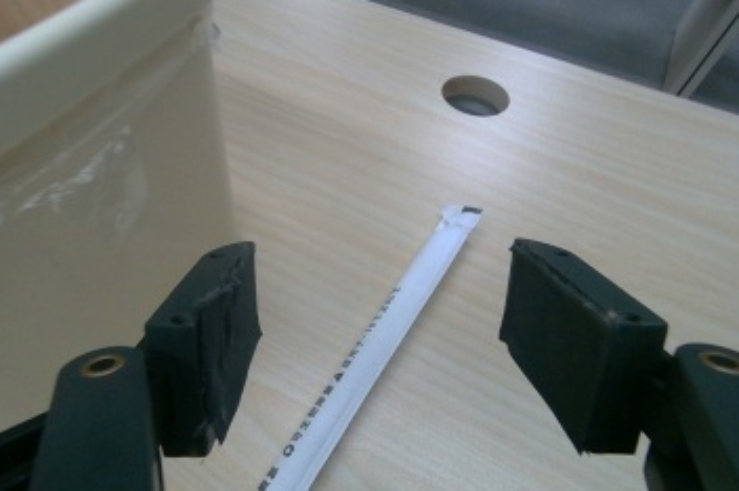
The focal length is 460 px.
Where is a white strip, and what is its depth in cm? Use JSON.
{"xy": [294, 471], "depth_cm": 18.4}
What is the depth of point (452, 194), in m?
0.28
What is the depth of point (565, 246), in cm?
25.8
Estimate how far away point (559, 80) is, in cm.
35.6
